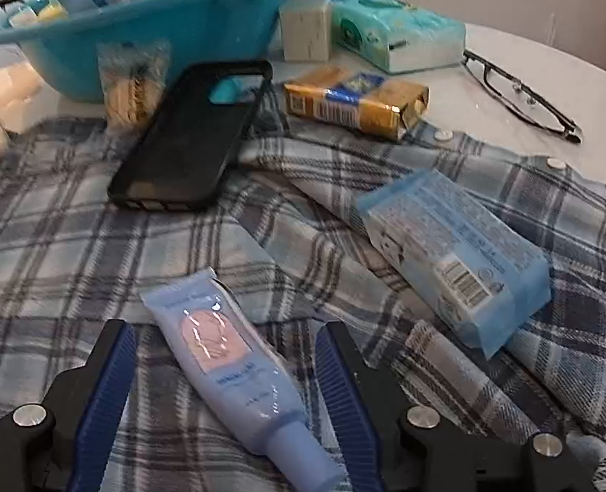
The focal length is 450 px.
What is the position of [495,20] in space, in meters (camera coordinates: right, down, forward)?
(0.726, -0.773, 1.347)

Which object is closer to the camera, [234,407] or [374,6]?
[234,407]

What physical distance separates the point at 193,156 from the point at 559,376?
8.65 inches

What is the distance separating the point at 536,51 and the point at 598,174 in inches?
8.98

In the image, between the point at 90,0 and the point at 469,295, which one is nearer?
the point at 469,295

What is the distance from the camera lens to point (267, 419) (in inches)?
5.04

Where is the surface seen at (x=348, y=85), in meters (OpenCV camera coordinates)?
(0.032, -0.102, 0.274)

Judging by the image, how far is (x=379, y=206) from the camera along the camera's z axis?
0.190 metres

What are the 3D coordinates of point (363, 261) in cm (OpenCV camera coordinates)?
(2.7, 0.7, 20.1)

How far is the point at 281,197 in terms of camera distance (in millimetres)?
229

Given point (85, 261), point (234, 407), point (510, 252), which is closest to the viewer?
point (234, 407)

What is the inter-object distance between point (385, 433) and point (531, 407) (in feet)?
0.293

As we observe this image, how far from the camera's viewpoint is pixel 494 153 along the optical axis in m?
0.254

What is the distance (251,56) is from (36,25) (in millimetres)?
190

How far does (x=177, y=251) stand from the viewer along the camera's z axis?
20.7 cm

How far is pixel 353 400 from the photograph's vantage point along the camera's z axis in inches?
3.47

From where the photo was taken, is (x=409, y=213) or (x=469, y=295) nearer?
(x=469, y=295)

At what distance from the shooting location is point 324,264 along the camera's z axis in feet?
0.629

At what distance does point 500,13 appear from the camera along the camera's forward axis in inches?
52.17

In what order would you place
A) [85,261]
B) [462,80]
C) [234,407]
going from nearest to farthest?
1. [234,407]
2. [85,261]
3. [462,80]

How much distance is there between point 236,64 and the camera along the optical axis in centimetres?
31.3

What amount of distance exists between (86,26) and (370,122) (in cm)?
20.0

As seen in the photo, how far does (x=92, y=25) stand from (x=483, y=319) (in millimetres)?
288
